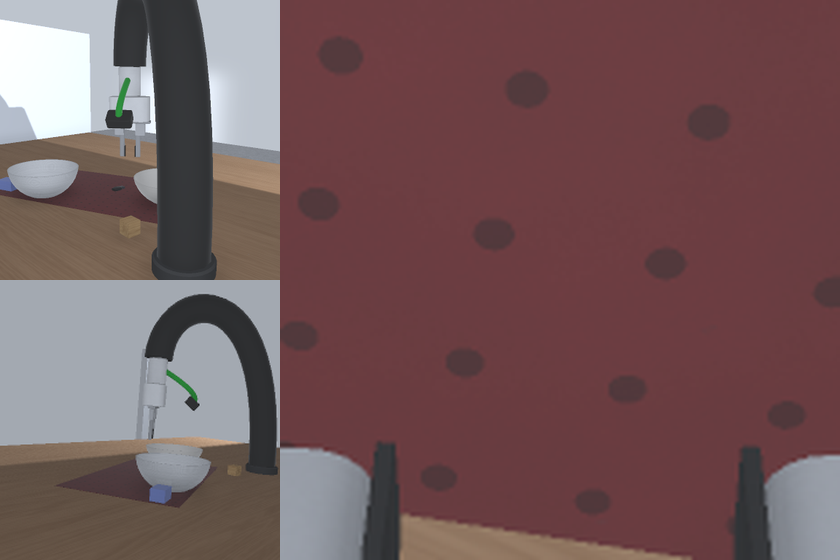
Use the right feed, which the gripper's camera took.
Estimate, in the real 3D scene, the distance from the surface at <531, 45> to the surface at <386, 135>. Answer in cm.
about 2.1 centimeters

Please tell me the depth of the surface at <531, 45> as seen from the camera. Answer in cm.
about 20.1 centimeters

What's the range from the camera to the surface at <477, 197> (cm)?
about 21.4 centimeters

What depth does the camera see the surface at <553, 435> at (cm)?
about 23.9 centimeters

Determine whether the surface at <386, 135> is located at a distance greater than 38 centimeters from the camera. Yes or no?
no

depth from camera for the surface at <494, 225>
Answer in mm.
about 217 millimeters

